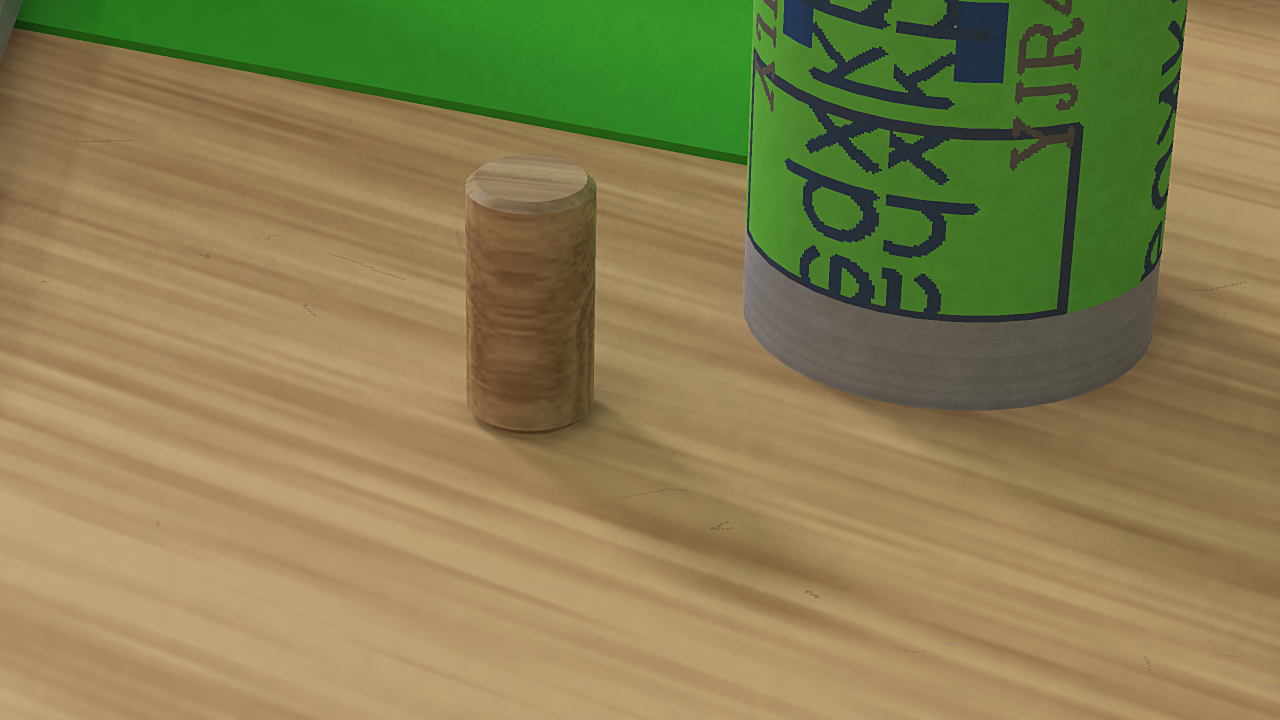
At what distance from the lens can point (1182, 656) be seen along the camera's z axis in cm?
43.8

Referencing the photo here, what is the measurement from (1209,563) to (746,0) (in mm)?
212

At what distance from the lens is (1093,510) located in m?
0.472

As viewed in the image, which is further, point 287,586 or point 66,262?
point 66,262

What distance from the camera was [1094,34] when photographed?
473mm

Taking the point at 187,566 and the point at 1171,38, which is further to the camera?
the point at 1171,38

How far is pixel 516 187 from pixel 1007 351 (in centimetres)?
7.9

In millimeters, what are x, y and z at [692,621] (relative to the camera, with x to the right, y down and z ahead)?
(7, 35, 444)

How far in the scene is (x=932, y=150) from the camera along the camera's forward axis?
18.82 inches

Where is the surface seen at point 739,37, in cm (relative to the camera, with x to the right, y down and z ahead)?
(1.9, -6.1, 62.2)

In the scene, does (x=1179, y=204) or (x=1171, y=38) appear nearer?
(x=1171, y=38)

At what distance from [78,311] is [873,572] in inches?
5.60

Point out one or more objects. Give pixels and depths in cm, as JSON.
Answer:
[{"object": "cylinder", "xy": [530, 293], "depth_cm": 47.6}]

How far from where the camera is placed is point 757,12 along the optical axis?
0.497m

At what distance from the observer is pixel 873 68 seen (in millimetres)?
476

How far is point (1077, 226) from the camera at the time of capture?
487 mm

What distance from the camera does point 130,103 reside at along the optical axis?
0.593 m

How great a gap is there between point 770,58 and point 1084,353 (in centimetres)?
6.5
